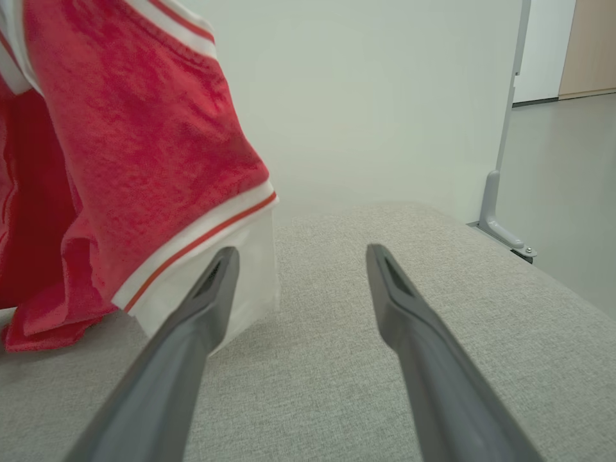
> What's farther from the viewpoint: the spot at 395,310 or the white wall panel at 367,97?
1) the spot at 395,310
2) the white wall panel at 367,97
2
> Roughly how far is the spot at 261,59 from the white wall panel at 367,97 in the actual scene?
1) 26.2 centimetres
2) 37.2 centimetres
1
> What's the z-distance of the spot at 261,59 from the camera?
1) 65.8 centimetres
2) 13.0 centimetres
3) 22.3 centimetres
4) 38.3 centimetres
1
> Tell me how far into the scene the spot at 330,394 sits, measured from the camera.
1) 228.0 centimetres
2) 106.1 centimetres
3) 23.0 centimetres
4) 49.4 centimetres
3
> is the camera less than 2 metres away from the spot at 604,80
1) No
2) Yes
1
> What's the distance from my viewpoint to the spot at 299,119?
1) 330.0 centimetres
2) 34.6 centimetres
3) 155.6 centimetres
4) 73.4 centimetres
4
